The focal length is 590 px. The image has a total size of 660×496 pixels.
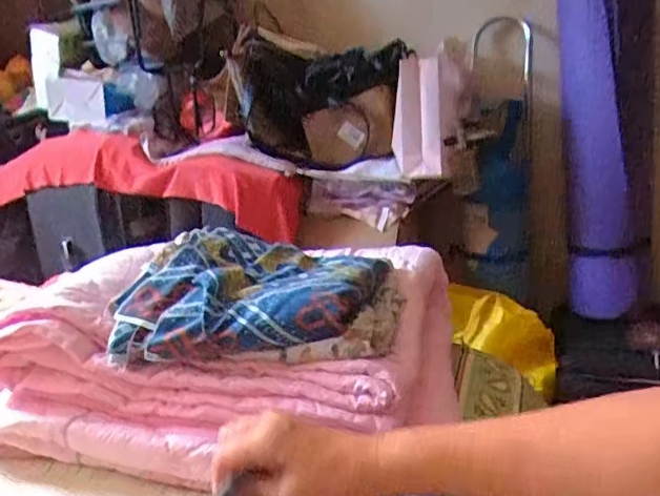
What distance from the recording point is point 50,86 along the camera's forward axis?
1627 millimetres

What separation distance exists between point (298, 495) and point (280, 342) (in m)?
0.209

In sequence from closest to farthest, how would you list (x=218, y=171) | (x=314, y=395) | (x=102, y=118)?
(x=314, y=395) → (x=218, y=171) → (x=102, y=118)

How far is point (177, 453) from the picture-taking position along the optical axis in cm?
59.4

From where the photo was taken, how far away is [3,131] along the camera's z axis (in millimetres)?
1640

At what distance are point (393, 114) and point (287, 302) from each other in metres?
1.148

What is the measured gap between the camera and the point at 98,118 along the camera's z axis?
5.186ft

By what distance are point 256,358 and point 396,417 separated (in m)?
0.157

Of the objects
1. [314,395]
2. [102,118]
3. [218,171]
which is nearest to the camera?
[314,395]

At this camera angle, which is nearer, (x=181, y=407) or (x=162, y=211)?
(x=181, y=407)

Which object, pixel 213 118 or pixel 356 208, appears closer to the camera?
pixel 356 208

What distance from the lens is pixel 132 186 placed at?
4.746 feet

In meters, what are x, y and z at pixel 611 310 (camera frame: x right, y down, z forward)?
(0.765, 0.170, 1.598)

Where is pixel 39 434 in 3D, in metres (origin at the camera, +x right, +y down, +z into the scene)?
(-0.317, 0.203, 0.640)

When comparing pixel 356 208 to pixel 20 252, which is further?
pixel 20 252

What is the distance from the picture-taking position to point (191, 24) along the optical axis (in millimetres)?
1512

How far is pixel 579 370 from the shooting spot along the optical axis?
132.9 centimetres

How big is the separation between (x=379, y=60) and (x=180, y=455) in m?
1.111

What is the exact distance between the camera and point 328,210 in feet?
5.024

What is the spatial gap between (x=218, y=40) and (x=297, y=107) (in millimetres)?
291

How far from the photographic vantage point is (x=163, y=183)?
1.419 metres

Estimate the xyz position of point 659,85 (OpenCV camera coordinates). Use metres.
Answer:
(0.597, -0.294, 1.066)

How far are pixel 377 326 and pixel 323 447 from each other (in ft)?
0.766
